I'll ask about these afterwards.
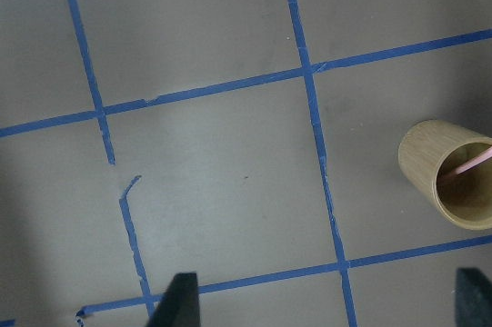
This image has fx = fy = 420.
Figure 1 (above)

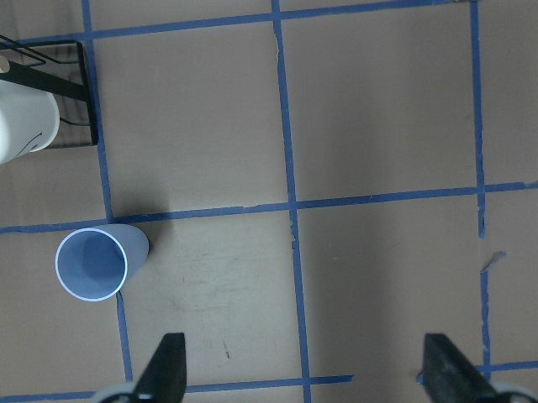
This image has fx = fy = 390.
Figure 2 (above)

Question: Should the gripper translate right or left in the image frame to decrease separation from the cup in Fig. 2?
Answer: Left.

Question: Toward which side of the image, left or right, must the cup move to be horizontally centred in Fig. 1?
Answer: Left.

